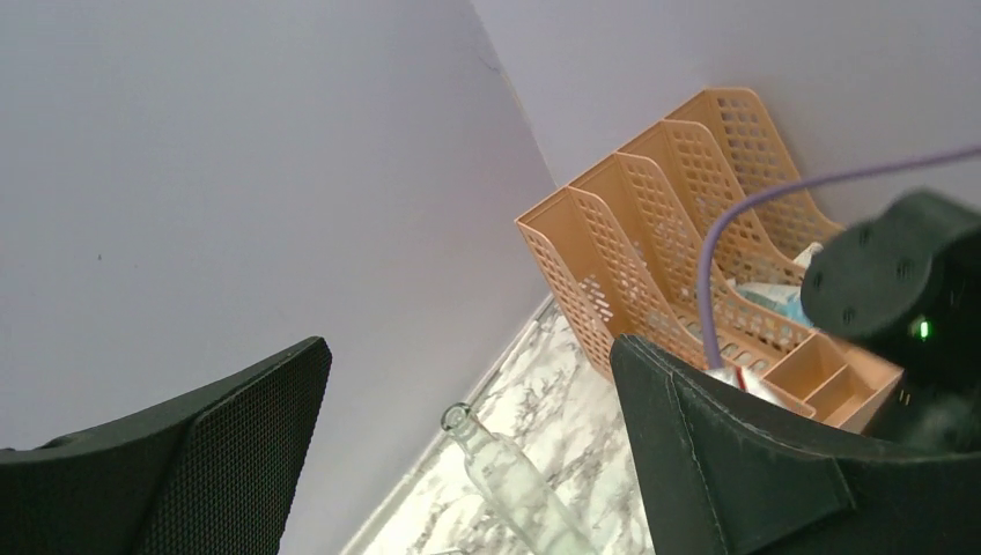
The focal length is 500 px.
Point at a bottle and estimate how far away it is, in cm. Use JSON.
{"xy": [519, 496], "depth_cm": 45.8}
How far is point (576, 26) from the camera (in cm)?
72.2
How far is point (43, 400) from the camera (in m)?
0.482
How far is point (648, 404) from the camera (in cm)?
12.1
